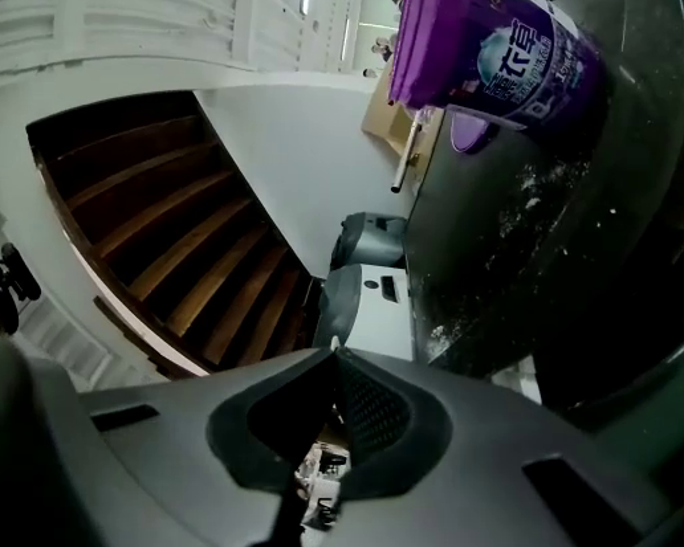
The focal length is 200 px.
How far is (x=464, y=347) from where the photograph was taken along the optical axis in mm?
232

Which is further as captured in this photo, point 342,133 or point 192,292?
point 342,133

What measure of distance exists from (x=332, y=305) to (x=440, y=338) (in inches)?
15.12

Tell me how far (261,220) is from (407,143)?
55.14 inches

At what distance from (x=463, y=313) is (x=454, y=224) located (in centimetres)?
16.3

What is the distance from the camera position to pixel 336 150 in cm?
128.5

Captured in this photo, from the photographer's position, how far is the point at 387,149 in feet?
4.055

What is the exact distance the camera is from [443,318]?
11.98 inches

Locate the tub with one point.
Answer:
(489, 35)

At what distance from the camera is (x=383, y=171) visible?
1346 mm

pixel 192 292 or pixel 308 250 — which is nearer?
pixel 192 292

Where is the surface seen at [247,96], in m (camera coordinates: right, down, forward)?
(-0.712, -1.315, 1.061)

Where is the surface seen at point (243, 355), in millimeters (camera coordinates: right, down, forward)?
(-686, 592, 1287)

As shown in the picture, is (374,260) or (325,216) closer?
(374,260)

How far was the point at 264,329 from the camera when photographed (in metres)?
1.469

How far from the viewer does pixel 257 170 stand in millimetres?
1416

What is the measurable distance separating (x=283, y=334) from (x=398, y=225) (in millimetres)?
1313

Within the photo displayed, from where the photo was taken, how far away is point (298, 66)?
2.290 metres
